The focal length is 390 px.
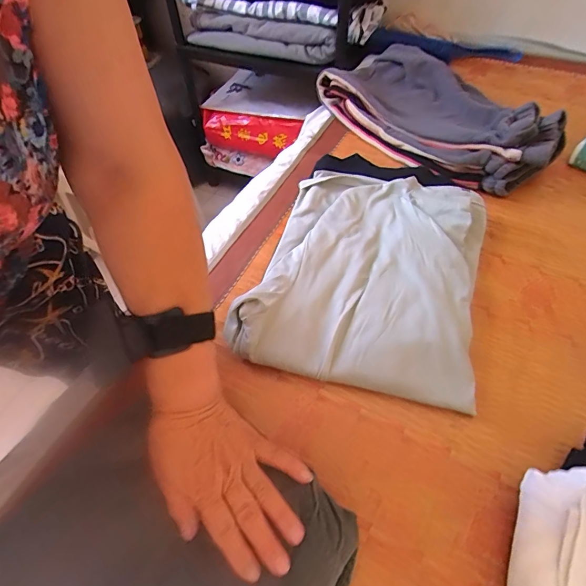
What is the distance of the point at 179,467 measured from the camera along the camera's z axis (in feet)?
1.071

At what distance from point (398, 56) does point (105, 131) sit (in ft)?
2.513

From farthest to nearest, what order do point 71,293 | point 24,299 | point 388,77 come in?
point 388,77
point 71,293
point 24,299

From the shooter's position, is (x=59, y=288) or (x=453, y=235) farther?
(x=453, y=235)

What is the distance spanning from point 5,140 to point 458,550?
1.487 ft

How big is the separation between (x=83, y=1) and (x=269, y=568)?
38.9 cm

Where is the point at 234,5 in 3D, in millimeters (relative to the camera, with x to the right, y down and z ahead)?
(-145, -716, 976)

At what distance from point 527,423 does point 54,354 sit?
1.880 ft

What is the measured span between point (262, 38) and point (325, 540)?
108.7cm

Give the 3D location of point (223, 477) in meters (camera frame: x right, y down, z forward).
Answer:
(-0.057, 0.152, 0.323)

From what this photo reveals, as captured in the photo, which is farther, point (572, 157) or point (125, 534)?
point (572, 157)

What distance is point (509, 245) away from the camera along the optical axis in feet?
1.828

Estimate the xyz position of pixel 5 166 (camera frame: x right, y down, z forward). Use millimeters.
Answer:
(-159, -70, 217)

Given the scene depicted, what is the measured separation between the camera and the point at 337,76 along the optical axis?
0.739 meters

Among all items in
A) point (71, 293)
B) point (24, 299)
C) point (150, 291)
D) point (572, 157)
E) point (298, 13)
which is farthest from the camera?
point (298, 13)

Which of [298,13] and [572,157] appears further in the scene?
[298,13]

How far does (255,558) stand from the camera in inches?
11.89

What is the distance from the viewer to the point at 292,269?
49.5 cm

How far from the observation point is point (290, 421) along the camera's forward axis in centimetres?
41.6

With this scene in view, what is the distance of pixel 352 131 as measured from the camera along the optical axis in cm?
74.8

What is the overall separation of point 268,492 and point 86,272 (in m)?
0.358

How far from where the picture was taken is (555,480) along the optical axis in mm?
342

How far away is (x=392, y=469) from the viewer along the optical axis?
15.35 inches
